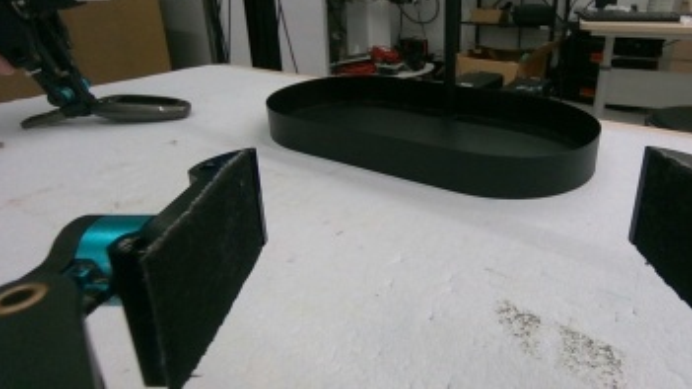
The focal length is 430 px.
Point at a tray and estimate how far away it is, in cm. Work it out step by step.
Pixel: (501, 145)
Edges: (269, 114), (593, 157)
Size in pixels = sqrt((593 - 269)^2 + (157 - 114)^2) = 327 px
Actual size ≈ 25.2 cm
Depth = focal length * actual size / size in pixels = 430 * 25.2 / 327 = 33.1 cm
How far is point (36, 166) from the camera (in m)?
0.33
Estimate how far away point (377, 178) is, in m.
0.31
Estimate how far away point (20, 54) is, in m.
0.37
